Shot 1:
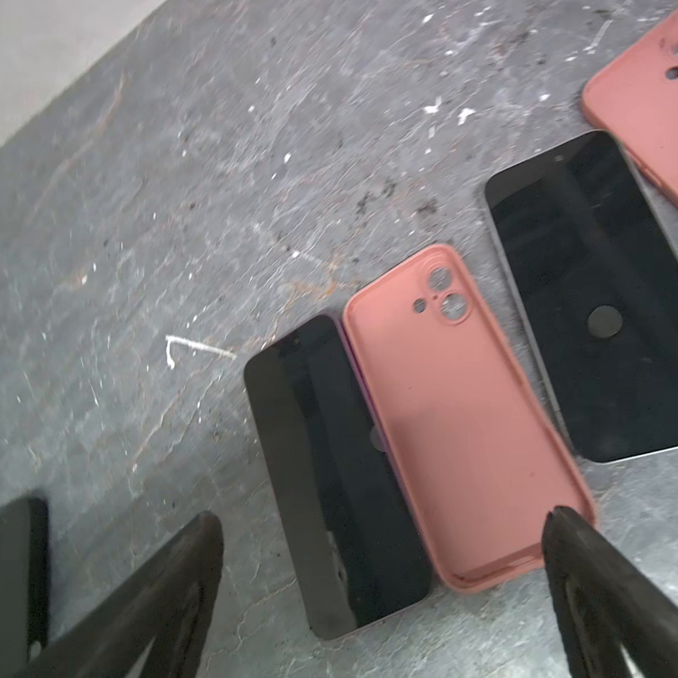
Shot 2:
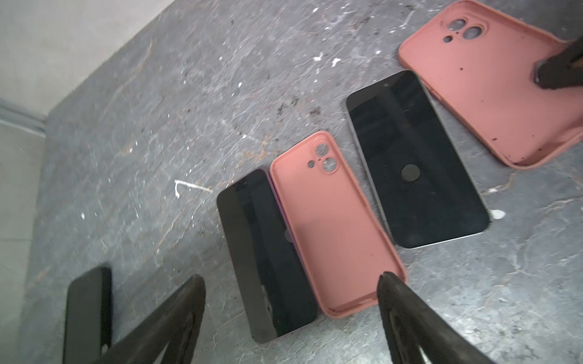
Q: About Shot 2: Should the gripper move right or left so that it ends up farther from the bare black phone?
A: right
